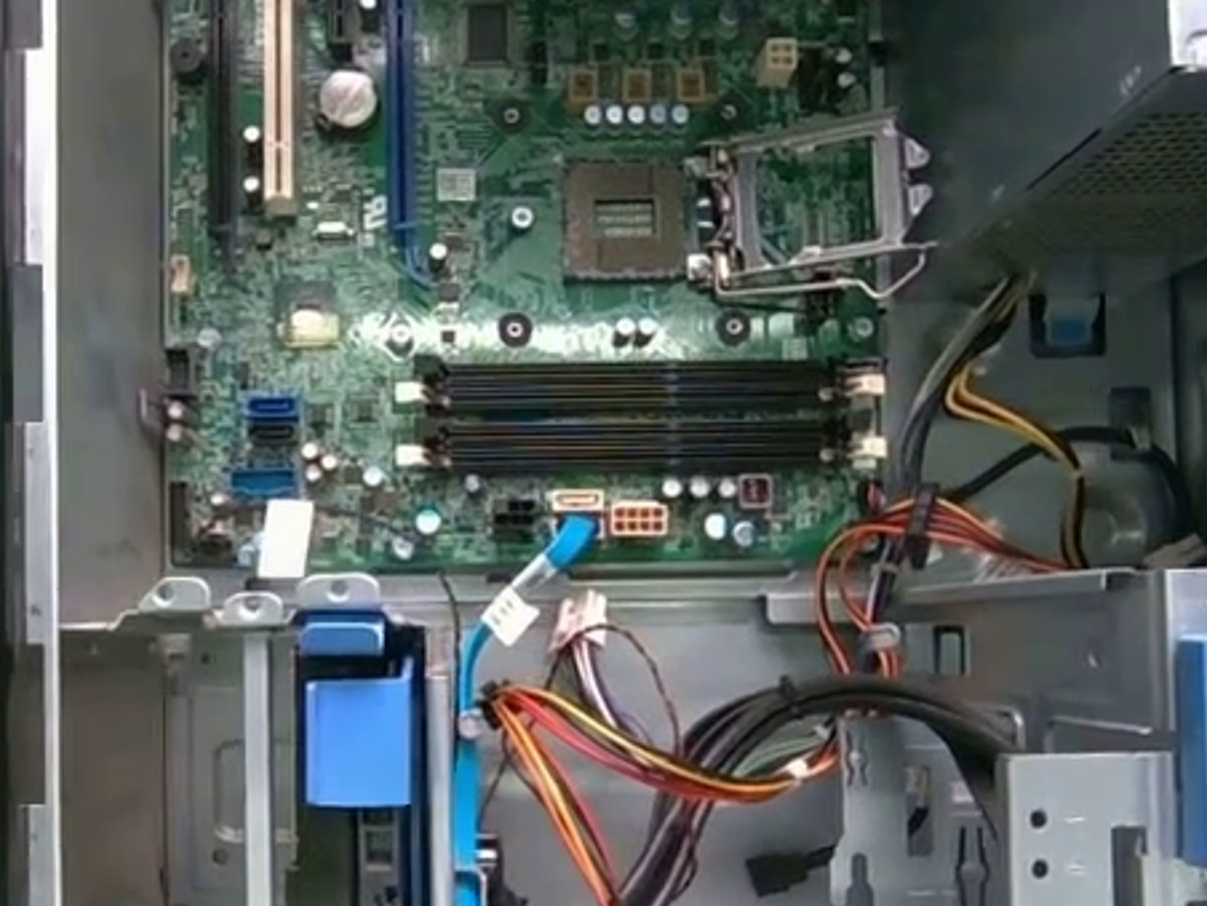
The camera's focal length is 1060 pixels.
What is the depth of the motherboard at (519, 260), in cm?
35.8
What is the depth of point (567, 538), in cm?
31.2
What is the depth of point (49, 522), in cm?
21.1
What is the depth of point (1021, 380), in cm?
37.1
